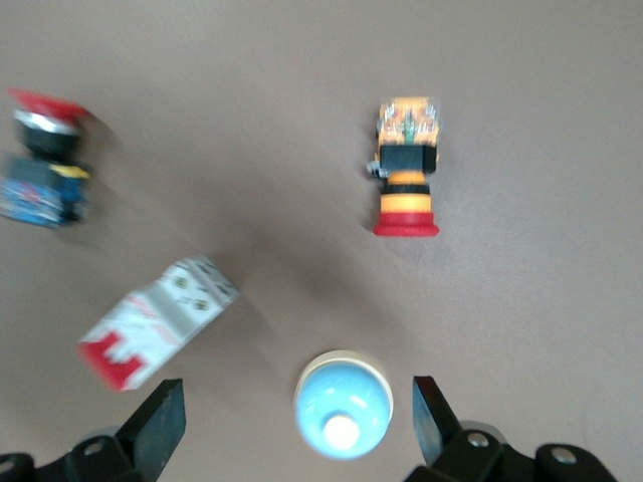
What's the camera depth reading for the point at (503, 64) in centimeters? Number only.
23.2
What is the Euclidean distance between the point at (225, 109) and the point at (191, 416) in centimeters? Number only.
21.3
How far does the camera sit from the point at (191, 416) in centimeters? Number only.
27.6
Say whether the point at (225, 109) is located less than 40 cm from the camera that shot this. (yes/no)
yes
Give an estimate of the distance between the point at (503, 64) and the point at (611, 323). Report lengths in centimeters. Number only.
17.6
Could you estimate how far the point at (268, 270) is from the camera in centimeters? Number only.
25.9
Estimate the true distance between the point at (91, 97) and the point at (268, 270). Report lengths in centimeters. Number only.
16.3
